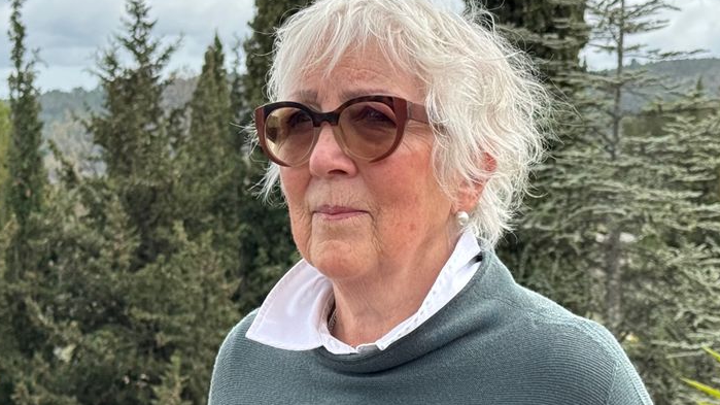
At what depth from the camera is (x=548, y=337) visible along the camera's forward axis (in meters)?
1.17

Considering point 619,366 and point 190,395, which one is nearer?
point 619,366

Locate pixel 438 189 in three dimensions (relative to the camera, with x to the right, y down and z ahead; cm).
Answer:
(11, -2, 124)

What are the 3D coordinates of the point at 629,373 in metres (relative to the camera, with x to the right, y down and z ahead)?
(0.37, 0.23, 1.17)

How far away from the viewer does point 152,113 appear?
10681 millimetres

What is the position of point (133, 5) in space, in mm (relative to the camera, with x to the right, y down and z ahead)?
(-2677, -2325, 10213)

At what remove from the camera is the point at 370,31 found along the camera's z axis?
4.01 ft

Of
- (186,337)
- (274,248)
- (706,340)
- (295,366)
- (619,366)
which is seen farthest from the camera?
(274,248)

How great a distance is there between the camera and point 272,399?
4.57 feet

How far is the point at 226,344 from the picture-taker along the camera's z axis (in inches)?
61.4

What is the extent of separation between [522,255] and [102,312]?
5.58 metres

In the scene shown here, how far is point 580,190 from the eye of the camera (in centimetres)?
753

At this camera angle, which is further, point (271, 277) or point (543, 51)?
point (271, 277)

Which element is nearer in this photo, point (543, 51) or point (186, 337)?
point (543, 51)

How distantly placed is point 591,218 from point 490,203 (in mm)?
6482

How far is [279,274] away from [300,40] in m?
10.2

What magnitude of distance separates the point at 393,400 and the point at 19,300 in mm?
10655

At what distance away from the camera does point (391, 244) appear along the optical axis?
1226mm

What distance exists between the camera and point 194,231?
11.3 m

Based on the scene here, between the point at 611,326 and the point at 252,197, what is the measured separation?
238 inches

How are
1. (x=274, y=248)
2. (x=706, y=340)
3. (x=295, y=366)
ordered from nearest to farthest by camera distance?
(x=295, y=366)
(x=706, y=340)
(x=274, y=248)

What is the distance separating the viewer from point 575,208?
7599 mm

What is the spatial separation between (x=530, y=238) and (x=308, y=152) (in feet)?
23.0
